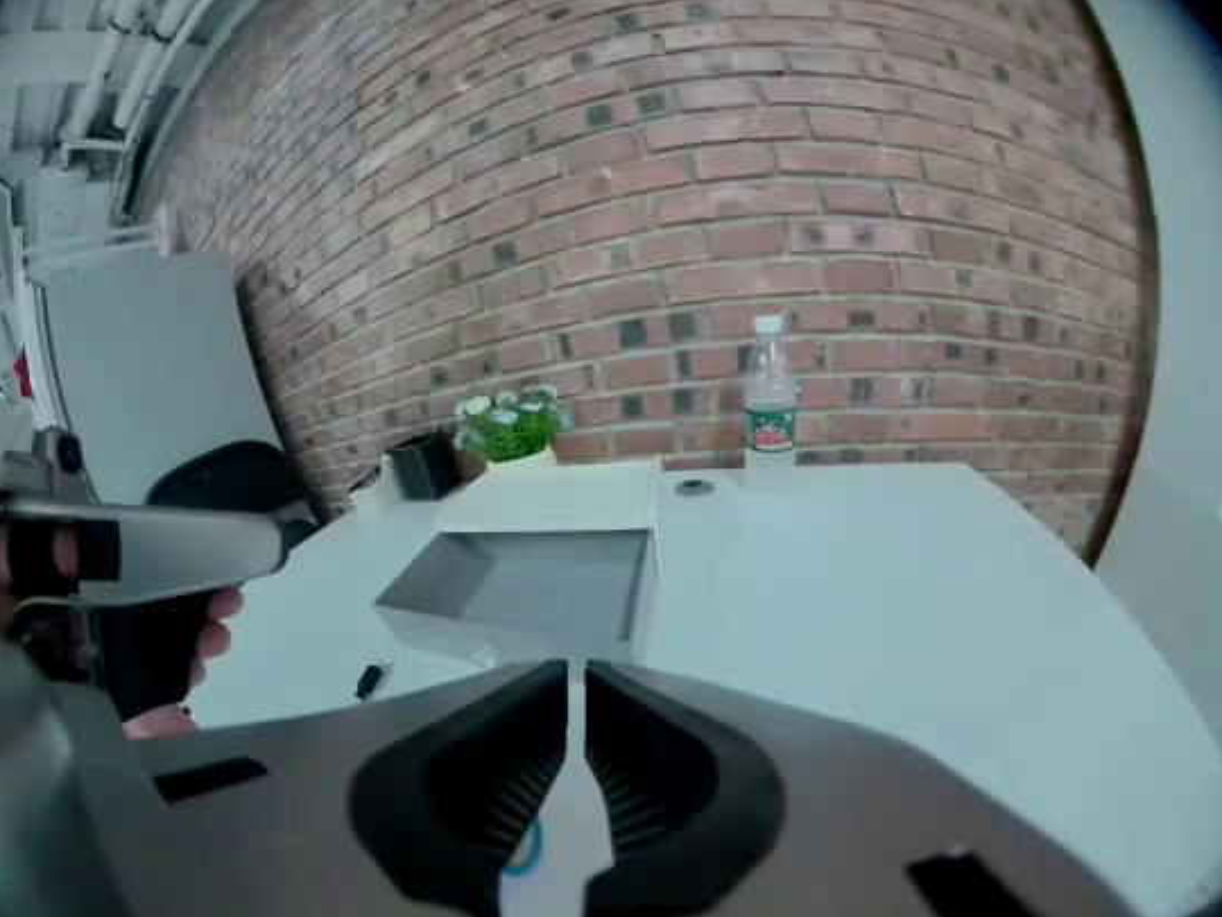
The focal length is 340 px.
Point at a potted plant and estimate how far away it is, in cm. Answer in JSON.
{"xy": [512, 431], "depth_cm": 50.5}
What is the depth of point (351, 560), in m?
0.48
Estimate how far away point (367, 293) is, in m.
0.58
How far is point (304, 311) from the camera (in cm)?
64.2
